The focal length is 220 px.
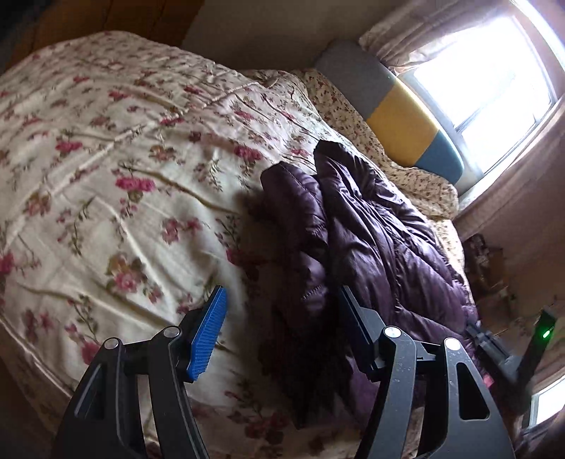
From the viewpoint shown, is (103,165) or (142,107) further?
(142,107)

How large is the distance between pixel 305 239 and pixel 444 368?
105 millimetres

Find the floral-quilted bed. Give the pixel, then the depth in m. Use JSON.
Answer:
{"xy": [106, 159], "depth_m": 0.126}

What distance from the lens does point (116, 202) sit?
4.53 inches

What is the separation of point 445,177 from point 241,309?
57.49 inches

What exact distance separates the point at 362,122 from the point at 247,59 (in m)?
0.77

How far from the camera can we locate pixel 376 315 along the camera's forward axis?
0.09 metres

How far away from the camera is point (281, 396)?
10.9cm

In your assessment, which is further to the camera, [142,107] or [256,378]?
[142,107]

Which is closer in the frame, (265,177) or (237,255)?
(237,255)

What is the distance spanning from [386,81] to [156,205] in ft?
3.87

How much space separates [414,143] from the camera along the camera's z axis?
950mm

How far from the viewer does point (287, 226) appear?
15.1 cm

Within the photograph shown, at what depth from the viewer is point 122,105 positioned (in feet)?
0.54

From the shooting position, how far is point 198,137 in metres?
0.20

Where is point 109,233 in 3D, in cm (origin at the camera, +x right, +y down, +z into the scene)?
(-10.5, -0.1, 10.2)

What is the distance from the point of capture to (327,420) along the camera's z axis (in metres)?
0.09

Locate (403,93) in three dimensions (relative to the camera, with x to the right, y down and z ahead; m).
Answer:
(0.630, -0.744, 0.819)
